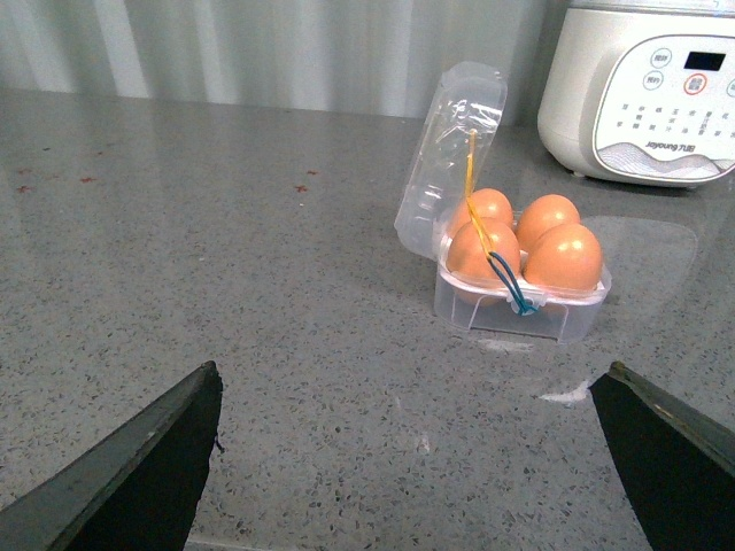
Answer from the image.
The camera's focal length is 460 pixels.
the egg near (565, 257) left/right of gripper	right
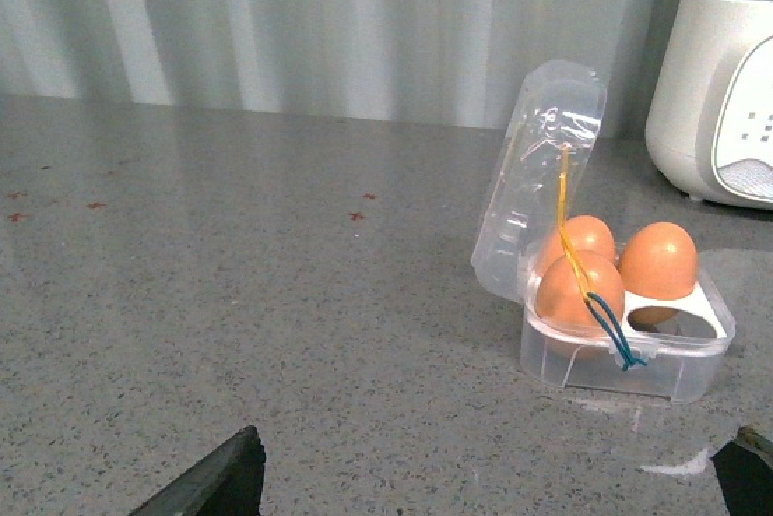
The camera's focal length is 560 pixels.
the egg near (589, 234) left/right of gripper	right
